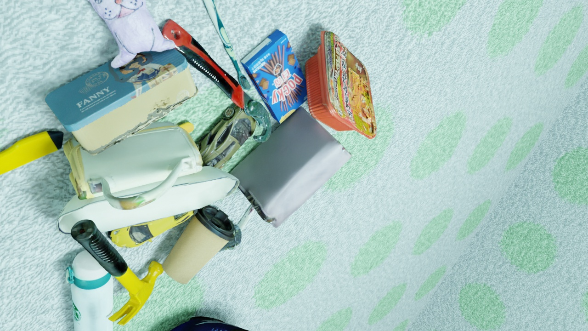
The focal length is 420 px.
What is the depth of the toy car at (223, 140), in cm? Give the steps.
Edge pixels: (244, 113), (203, 165)
True span ~ 11.6 cm
Span in pixels = sqrt((244 - 203)**2 + (165 - 113)**2) = 66 px
Distance = focal length * true span / span in pixels = 420 * 11.6 / 66 = 73.8 cm
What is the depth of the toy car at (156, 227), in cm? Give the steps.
Edge pixels: (107, 235), (194, 214)
True span ~ 15.5 cm
Span in pixels = sqrt((194 - 107)**2 + (235 - 214)**2) = 89 px
Distance = focal length * true span / span in pixels = 420 * 15.5 / 89 = 73.1 cm
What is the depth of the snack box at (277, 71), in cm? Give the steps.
Edge pixels: (260, 43), (297, 108)
True span ~ 13.3 cm
Span in pixels = sqrt((297 - 260)**2 + (108 - 43)**2) = 75 px
Distance = focal length * true span / span in pixels = 420 * 13.3 / 75 = 74.5 cm
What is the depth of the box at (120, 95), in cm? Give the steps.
Edge pixels: (63, 127), (186, 60)
True span ~ 18.0 cm
Span in pixels = sqrt((186 - 63)**2 + (127 - 60)**2) = 140 px
Distance = focal length * true span / span in pixels = 420 * 18.0 / 140 = 54.0 cm
